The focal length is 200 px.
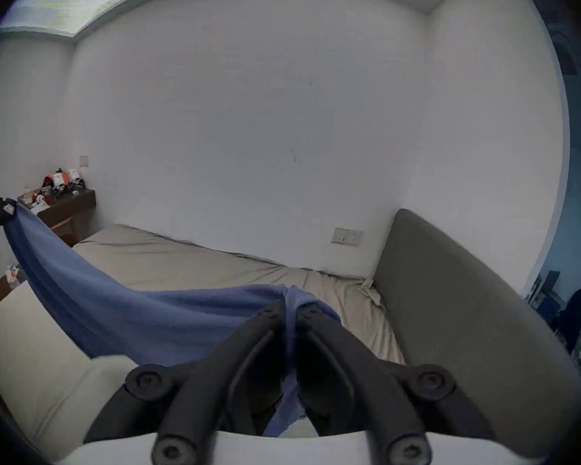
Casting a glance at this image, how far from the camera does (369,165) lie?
3.156ft

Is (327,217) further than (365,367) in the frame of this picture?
Yes

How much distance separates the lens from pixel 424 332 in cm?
58.7

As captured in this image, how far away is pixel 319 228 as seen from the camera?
111.7cm

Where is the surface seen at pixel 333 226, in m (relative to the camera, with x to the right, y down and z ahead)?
(0.245, -0.033, 1.109)

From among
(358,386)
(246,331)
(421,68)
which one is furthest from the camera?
(421,68)

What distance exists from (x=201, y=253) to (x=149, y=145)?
768 millimetres

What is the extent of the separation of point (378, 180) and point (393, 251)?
15.91 inches

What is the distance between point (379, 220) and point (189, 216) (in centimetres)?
115.4

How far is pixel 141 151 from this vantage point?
0.964m

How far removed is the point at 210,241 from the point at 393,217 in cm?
113.7

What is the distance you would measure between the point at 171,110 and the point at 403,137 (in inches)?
52.98

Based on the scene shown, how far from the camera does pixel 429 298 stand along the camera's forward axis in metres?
0.624

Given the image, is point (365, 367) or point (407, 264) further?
point (407, 264)

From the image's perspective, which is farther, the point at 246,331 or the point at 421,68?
the point at 421,68

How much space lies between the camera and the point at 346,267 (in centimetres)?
121.7

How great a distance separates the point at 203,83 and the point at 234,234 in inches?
35.72

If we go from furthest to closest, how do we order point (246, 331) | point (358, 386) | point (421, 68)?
1. point (421, 68)
2. point (246, 331)
3. point (358, 386)

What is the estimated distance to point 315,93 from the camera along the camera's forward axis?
2.713 ft

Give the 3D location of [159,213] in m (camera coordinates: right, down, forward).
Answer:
(-0.881, -0.115, 1.129)

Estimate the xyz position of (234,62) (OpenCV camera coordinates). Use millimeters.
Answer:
(-302, -902, 759)

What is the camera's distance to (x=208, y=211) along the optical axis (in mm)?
1106

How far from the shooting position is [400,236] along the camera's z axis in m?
0.936
